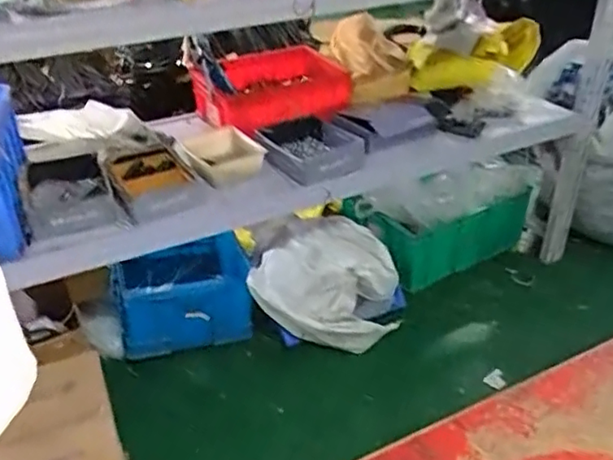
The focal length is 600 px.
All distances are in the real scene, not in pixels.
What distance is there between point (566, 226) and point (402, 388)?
3.154ft

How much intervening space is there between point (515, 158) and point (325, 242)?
1.097 meters

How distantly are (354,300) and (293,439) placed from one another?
434 mm

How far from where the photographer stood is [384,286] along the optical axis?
72.20 inches

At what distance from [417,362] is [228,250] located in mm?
705

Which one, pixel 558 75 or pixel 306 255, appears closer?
pixel 306 255

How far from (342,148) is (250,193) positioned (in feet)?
1.078

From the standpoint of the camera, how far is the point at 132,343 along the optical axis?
5.861ft

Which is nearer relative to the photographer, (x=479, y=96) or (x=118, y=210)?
(x=118, y=210)

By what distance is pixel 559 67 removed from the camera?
7.452ft

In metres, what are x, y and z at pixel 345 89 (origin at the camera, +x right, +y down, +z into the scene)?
(0.118, -0.418, 1.778)

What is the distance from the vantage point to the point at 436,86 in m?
2.043

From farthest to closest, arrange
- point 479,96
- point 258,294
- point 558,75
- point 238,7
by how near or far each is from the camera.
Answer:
1. point 558,75
2. point 479,96
3. point 258,294
4. point 238,7

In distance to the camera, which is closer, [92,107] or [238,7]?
[238,7]

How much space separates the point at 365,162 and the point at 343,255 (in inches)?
12.28

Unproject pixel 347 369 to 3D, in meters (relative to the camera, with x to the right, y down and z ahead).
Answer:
(0.126, 0.427, 1.828)

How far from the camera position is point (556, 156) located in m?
2.000

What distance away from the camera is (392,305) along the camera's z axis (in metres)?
1.925

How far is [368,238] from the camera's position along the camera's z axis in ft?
5.993

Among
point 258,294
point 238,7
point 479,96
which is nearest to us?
point 238,7

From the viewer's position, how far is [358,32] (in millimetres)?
1885

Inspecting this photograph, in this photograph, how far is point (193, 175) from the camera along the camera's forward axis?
144.6 centimetres

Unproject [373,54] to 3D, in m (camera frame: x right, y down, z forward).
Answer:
(0.205, -0.538, 1.821)
